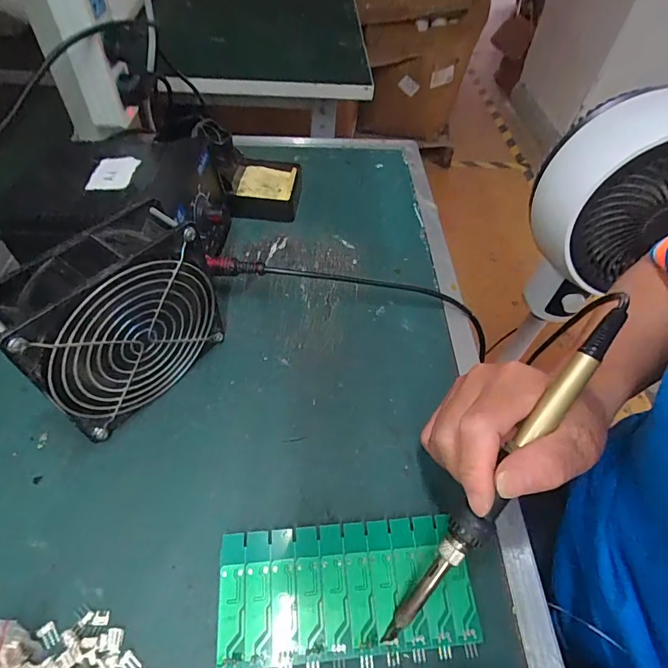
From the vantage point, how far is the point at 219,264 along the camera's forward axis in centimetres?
34.0

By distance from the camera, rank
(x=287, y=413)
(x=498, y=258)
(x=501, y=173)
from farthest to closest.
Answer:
1. (x=501, y=173)
2. (x=498, y=258)
3. (x=287, y=413)

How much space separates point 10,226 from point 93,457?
179 millimetres

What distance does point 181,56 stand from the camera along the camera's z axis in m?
1.101

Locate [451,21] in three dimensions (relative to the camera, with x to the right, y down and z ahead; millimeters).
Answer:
(514, -1371, 1830)

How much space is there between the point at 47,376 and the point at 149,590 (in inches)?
5.19

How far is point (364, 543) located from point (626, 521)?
0.183 meters

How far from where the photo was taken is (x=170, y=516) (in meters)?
0.264

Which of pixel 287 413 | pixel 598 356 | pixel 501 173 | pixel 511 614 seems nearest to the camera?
pixel 598 356

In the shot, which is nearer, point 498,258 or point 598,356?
point 598,356

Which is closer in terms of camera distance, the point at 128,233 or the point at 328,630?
the point at 328,630

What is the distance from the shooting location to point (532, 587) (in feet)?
0.823

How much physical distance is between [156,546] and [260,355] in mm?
145

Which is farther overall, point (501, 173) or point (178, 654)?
point (501, 173)

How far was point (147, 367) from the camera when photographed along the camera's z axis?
28.2 cm

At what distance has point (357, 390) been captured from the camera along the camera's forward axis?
325mm

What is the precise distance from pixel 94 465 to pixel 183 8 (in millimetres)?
1074

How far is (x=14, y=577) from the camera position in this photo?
0.240 meters

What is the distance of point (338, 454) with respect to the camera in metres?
0.295

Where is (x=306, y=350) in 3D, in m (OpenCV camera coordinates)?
(-0.022, 0.013, 0.344)

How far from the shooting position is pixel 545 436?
0.215m

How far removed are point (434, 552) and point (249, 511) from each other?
114 mm

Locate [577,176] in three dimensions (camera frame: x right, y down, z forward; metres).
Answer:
(0.327, -0.212, 0.569)
